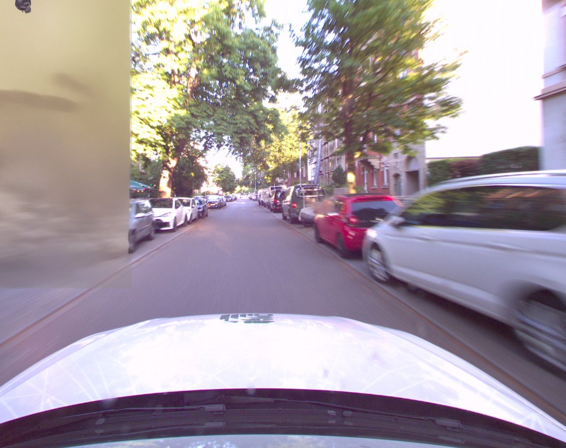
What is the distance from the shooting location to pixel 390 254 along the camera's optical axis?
5.31 meters

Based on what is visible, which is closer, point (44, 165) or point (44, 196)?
point (44, 165)

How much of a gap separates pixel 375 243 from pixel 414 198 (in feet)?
3.66

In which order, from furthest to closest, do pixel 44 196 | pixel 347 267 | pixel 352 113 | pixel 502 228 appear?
1. pixel 44 196
2. pixel 352 113
3. pixel 347 267
4. pixel 502 228

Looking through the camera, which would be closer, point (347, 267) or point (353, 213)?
point (347, 267)

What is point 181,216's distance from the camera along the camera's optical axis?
50.4 feet

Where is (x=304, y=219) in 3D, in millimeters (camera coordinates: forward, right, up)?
(14942, 875, 213)

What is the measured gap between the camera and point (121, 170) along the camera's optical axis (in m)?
33.2

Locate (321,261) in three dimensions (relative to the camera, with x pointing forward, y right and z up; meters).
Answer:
(7.44, 0.80, -0.78)

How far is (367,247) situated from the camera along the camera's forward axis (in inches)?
239

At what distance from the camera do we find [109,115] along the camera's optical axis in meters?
13.3

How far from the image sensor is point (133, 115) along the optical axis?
13381mm

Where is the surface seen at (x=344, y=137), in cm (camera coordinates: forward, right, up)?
(1350, 245, 354)

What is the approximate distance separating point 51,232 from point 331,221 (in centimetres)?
1133

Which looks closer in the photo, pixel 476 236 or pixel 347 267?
pixel 476 236

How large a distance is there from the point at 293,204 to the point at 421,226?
11860 millimetres

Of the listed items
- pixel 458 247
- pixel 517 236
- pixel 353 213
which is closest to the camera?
pixel 517 236

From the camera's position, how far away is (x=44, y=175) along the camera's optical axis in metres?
22.0

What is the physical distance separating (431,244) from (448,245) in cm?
27

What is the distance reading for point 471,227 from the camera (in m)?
3.73

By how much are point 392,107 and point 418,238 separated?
26.2 ft

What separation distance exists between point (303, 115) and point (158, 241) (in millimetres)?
7759

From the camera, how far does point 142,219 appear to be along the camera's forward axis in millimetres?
9287
